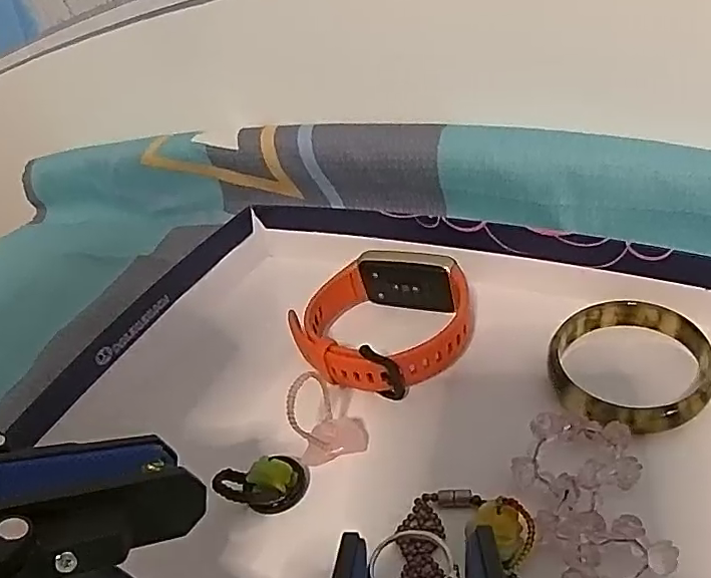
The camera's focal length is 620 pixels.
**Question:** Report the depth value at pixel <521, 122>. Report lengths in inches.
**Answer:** About 11.9 in.

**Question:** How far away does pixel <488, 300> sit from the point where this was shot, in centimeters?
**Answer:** About 25.0 cm.

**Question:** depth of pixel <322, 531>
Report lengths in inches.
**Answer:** About 7.1 in.

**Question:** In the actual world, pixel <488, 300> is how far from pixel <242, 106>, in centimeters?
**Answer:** About 23.4 cm.

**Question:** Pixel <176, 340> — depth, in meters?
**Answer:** About 0.275 m.

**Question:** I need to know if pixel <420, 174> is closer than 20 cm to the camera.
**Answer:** No.

